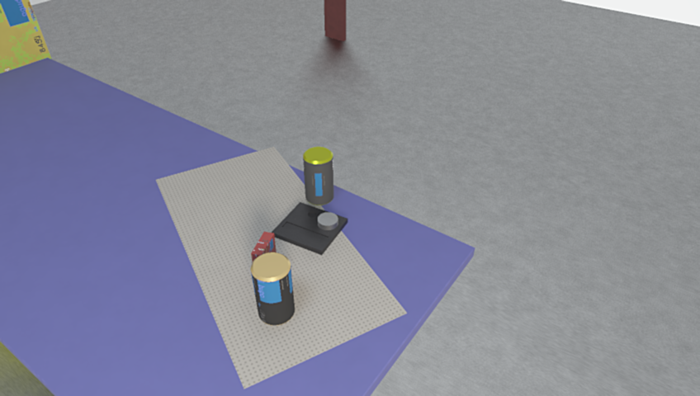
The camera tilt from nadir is 51°.
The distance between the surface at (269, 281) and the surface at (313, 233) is 26.3 centimetres.
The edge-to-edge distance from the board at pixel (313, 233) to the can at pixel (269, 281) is 12.9 centimetres.
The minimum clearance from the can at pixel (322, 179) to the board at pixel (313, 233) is 1.4 centimetres.
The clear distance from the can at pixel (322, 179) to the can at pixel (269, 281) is 27.2 centimetres.
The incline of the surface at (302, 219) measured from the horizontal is 0°.
